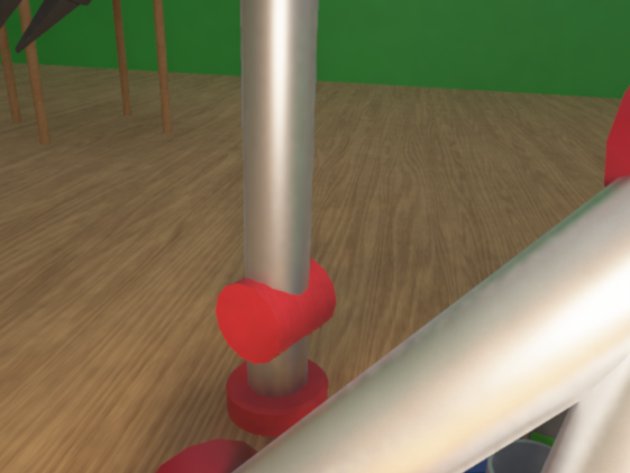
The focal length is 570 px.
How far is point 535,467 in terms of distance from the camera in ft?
1.453

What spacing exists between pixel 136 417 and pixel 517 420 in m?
0.500

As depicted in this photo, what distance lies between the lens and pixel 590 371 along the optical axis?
205mm

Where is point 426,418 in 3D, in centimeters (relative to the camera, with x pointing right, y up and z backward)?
(4.5, -7.4, -23.0)

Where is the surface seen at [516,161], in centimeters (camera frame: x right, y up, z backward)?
(63.3, 23.7, -177.0)

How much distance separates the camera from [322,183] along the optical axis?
147.5cm

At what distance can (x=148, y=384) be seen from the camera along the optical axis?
0.678 metres

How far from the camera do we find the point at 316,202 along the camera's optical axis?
4.353 ft

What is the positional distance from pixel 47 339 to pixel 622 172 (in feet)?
2.427

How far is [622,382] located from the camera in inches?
7.90

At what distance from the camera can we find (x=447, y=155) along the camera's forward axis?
1813mm

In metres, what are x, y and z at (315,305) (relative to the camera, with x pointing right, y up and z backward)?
(0.001, -0.069, -0.580)

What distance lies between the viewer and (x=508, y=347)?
21.2cm

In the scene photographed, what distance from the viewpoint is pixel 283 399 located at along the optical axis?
0.598 metres
